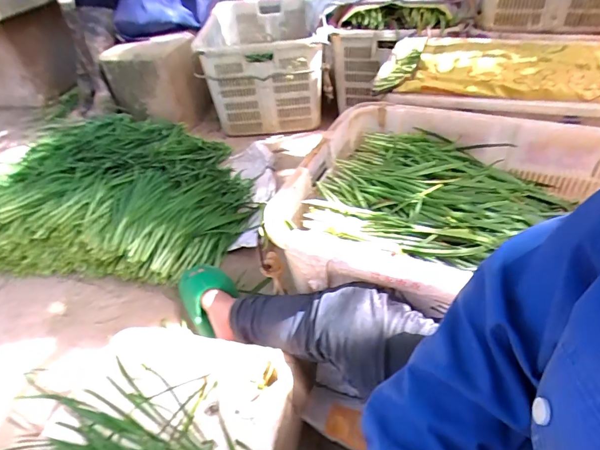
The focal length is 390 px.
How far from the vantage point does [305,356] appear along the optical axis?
0.619m

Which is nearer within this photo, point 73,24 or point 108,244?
point 108,244

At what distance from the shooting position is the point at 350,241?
0.570 metres

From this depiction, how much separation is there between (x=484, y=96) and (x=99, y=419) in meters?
0.952

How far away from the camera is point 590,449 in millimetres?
191

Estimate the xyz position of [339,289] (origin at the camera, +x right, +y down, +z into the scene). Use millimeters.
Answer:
(58, 94, 568)

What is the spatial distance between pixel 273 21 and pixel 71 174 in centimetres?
106.3

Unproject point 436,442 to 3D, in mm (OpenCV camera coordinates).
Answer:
(120, 191, 338)

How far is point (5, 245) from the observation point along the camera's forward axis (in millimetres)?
987

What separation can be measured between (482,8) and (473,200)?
3.597 feet

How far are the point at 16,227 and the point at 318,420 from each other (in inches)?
32.22

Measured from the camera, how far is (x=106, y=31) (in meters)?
1.355

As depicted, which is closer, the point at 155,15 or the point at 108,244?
the point at 108,244

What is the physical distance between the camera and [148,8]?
135.5 cm

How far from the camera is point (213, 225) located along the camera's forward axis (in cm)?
105.1

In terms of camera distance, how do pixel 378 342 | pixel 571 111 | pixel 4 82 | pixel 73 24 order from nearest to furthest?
pixel 378 342
pixel 571 111
pixel 73 24
pixel 4 82

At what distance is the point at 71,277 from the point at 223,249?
396 millimetres

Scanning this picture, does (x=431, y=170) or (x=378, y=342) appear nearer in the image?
(x=378, y=342)

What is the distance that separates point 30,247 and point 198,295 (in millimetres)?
473

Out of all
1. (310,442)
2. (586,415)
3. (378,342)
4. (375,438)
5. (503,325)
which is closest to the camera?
(586,415)

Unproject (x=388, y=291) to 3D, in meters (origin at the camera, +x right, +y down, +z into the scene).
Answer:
(0.129, 0.096, 0.561)

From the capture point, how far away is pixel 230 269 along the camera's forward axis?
1.057 metres

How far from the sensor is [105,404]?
1.997 ft
